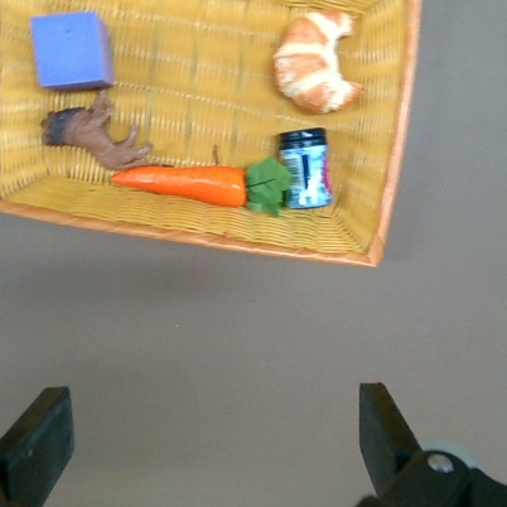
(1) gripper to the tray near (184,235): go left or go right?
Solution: left
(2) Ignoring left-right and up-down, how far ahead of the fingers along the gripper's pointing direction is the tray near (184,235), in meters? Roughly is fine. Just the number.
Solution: 0.32
